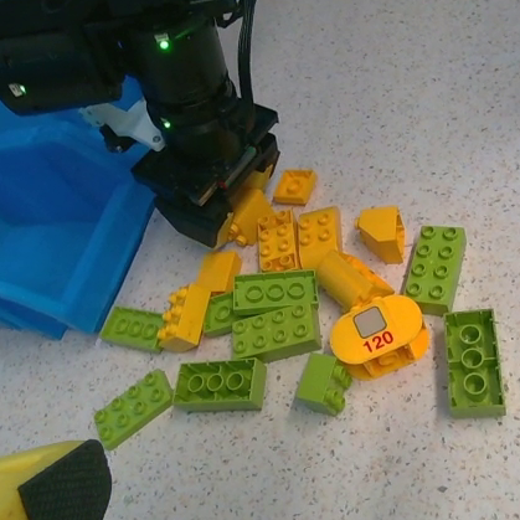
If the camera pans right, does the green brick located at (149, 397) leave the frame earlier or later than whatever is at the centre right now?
earlier
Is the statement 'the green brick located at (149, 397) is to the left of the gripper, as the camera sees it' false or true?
true
